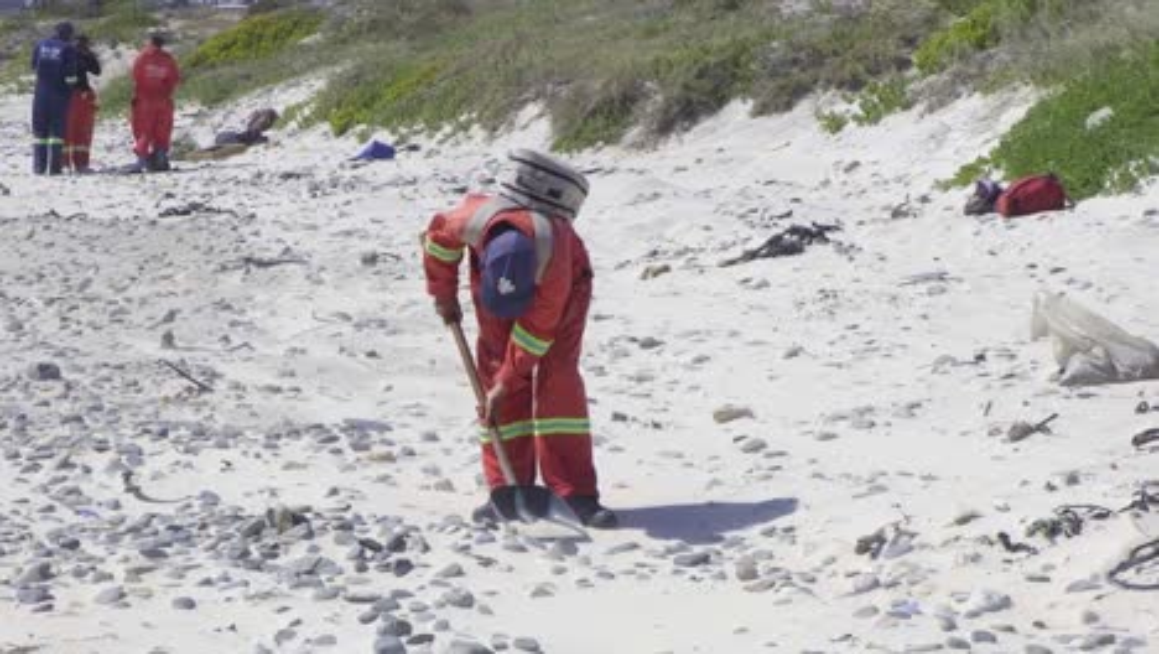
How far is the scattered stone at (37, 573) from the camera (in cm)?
1125.0
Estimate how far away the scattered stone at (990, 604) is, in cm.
992.6
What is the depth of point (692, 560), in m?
11.56
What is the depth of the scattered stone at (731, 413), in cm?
1569.5
